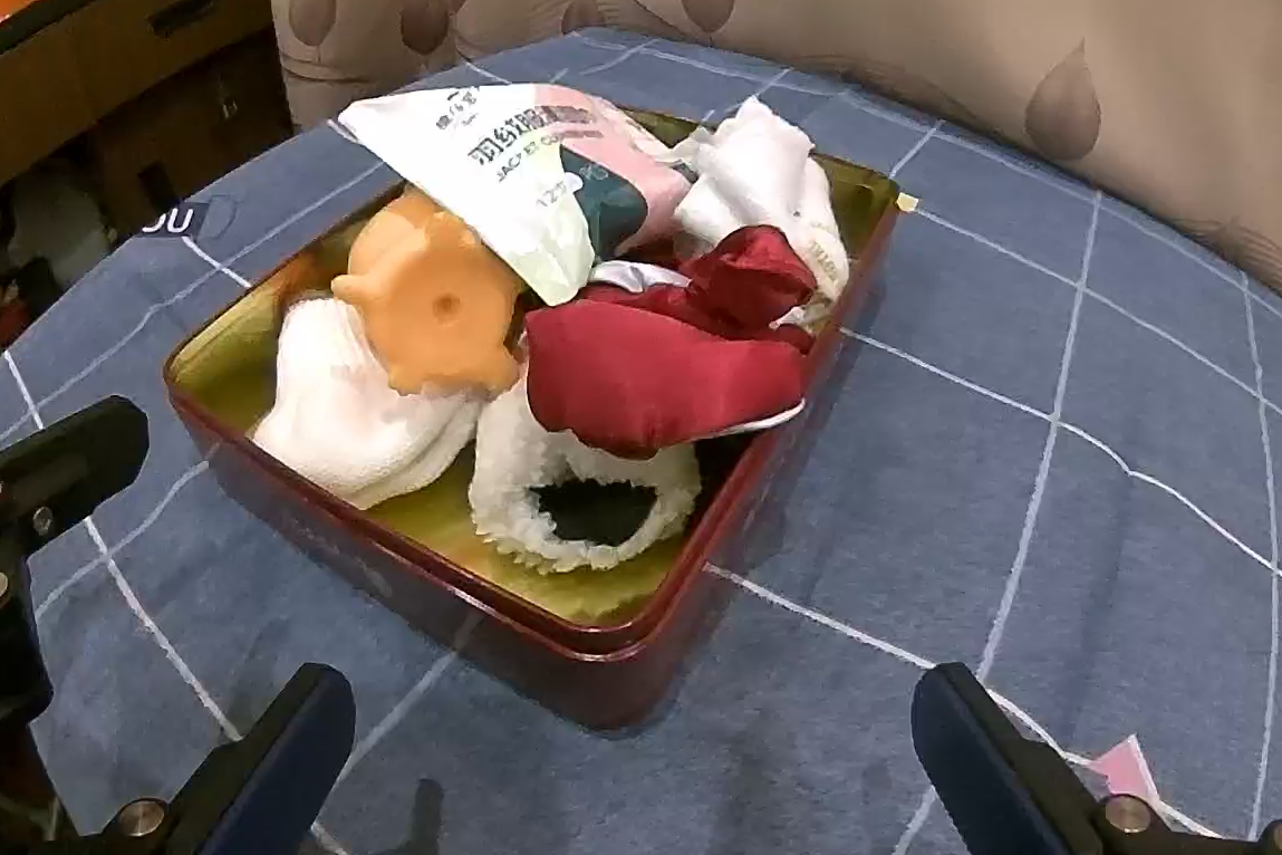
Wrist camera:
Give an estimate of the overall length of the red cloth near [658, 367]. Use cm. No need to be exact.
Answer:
I'd say 6 cm.
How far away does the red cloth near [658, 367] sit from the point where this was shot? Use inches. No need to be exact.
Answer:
I'd estimate 6 in.
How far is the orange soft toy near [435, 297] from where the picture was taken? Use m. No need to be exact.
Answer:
The camera is 0.17 m from the orange soft toy near [435, 297].
